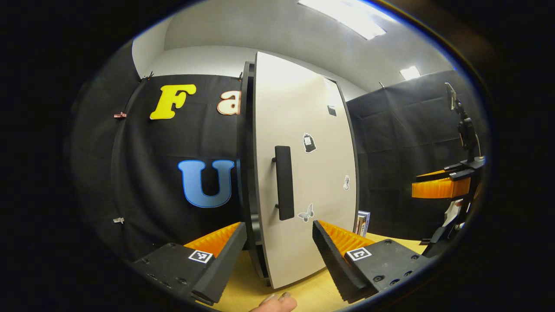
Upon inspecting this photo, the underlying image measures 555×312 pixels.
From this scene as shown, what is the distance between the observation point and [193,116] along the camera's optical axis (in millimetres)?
652

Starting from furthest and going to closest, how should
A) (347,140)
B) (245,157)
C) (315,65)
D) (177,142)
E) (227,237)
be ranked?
(315,65), (177,142), (347,140), (245,157), (227,237)

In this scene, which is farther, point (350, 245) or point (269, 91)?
point (269, 91)

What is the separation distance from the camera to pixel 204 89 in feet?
2.289

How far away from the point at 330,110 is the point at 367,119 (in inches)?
40.53

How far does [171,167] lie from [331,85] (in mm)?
839

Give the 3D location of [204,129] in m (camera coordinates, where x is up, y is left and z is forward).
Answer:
(0.174, 0.391, 0.674)

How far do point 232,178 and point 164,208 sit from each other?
44.1 centimetres

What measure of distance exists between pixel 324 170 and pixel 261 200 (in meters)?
0.178

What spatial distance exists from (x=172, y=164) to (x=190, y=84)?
0.593m

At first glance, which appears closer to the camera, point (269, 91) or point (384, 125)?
point (269, 91)

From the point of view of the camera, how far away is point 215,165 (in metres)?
0.668

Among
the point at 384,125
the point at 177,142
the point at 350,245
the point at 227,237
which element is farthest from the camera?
the point at 384,125

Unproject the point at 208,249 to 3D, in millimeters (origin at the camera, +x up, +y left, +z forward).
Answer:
(-86, 56, 81)

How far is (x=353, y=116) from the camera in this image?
1230 mm

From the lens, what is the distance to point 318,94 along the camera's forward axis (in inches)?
14.66

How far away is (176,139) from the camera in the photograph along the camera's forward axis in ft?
1.951

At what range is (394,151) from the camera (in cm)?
86.7

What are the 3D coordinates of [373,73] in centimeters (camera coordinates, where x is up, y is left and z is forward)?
(137.0, -139.6, 126.1)

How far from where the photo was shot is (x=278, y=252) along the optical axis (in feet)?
0.820

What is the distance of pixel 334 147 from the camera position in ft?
1.182

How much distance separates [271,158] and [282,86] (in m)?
0.223

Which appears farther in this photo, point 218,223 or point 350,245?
point 218,223
